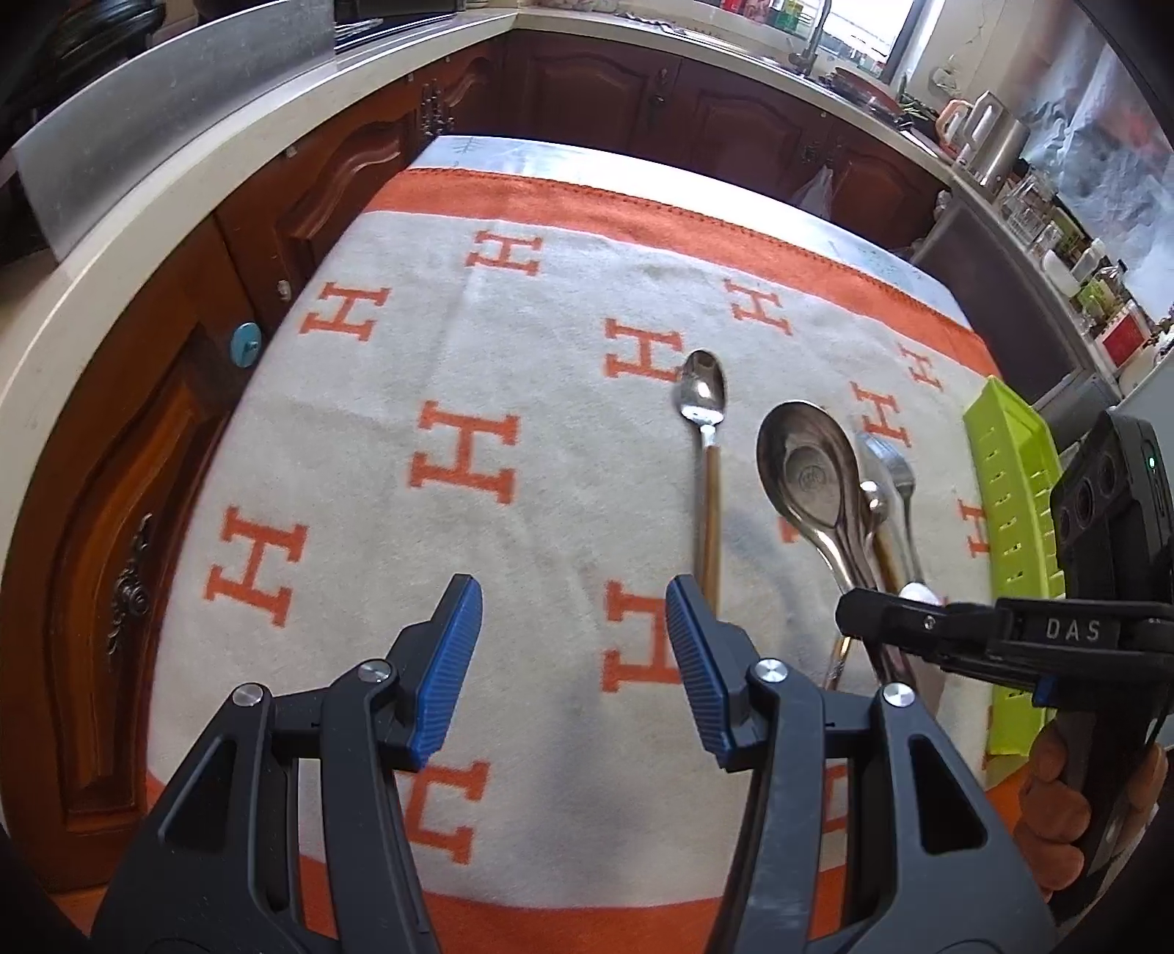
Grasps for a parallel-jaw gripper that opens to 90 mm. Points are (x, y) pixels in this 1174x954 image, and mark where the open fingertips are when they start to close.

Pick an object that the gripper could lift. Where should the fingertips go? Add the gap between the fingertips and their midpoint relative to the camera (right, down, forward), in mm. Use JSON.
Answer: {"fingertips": [[658, 373], [742, 392]], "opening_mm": 49, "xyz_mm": [68, -42, 232]}

